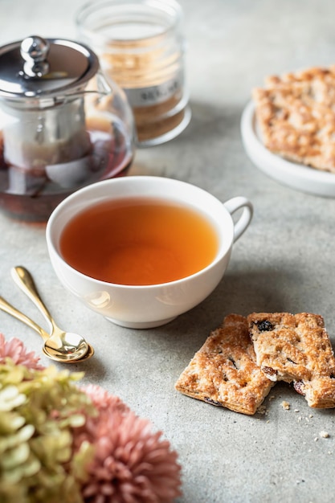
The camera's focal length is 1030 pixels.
1. How far is the raisin biscuit located at [226, 370] from me, looking through this camera, in millimeters? Tell me briefly.
Close to 520 millimeters.
2. What depth does the camera see the hot tea in cup at, in millimeters? Tell me briefly.
About 562 millimeters from the camera.
3. How far is the spoon handle located at [30, 290] from where the picture was taken, in millimeters? Tell me briefly.
It's 583 millimeters away.
4. Camera distance of the white teacup, in millimeters? Tell me briefly.
Depth: 516 millimeters.
5. How far off is the spot at pixel [196, 215] from whoever took this picture, in millimeters? Tell me briefly.
That's 579 millimeters.
6. How far from the camera would you say the spot at pixel [121, 269] is, in millimeters? Tell me briefly.
547 millimeters from the camera.
7. From this vantage point, how far off is the spot at pixel [113, 245], in millimeters? Tell me briefly.
Somewhere near 562 millimeters.
